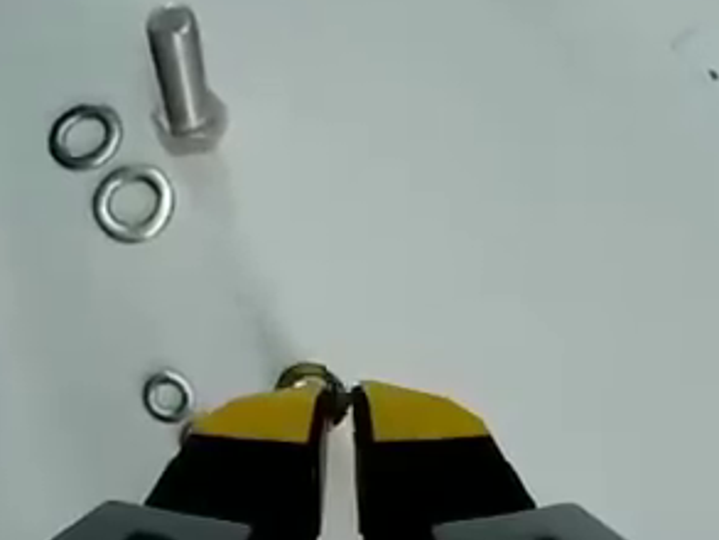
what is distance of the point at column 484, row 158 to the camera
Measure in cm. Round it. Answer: It's 24 centimetres away.
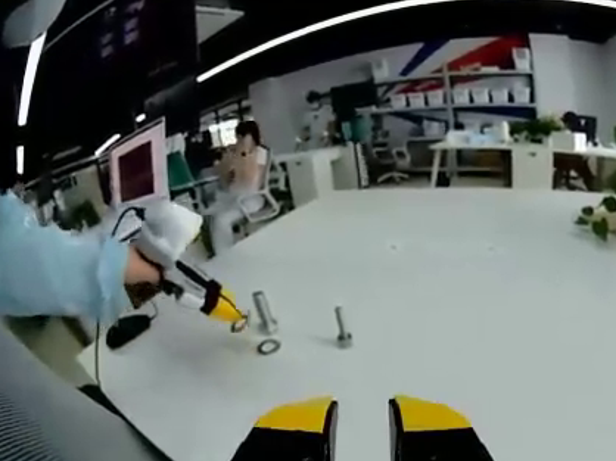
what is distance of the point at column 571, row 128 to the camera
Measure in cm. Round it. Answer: It's 241 centimetres away.
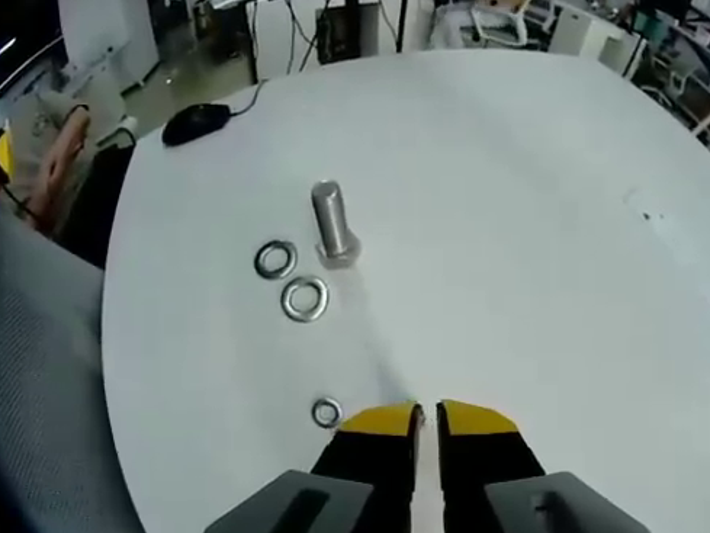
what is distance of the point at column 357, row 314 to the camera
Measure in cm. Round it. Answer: It's 21 centimetres away.
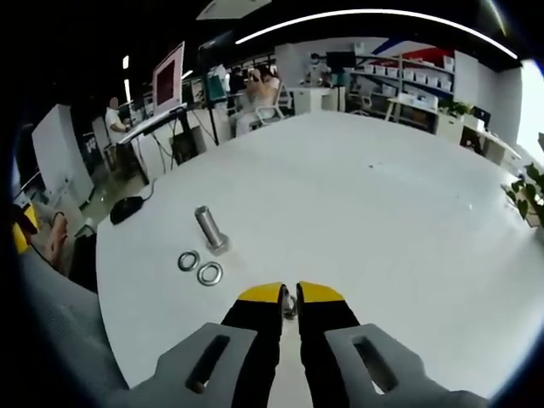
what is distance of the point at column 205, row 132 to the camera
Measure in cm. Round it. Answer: It's 188 centimetres away.
